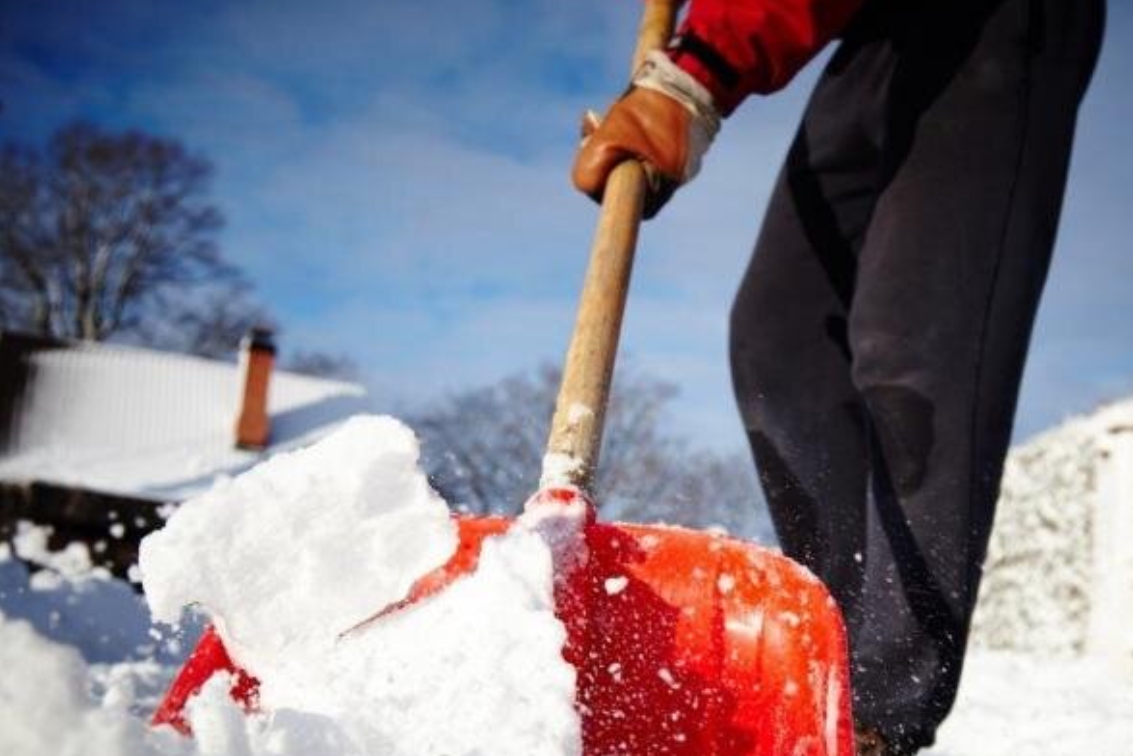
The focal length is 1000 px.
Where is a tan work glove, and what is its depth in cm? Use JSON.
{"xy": [650, 132], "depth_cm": 117.4}
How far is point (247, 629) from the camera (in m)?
0.840
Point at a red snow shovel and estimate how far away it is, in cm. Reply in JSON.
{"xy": [669, 602], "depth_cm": 94.5}
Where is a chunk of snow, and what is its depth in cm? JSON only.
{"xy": [303, 542], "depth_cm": 85.4}
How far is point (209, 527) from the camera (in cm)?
83.2
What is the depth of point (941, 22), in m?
1.283
